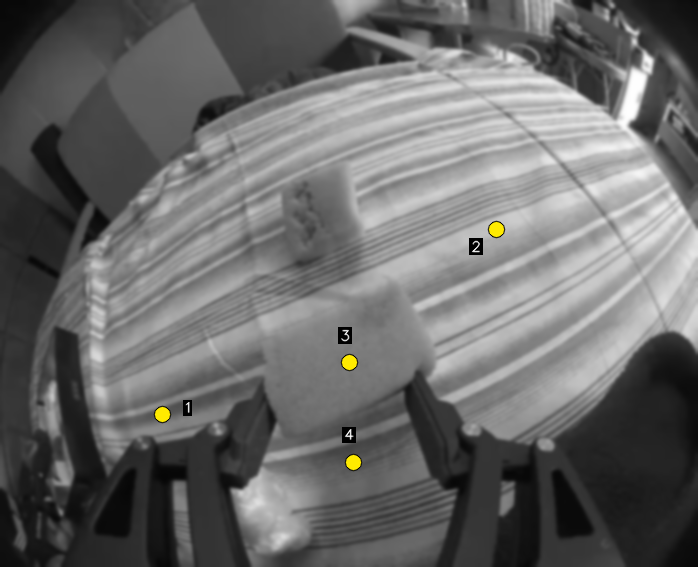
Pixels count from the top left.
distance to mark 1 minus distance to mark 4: 1.9 in
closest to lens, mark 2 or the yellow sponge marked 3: the yellow sponge marked 3
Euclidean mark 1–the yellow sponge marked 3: 8.2 in
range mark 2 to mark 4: 7.6 in
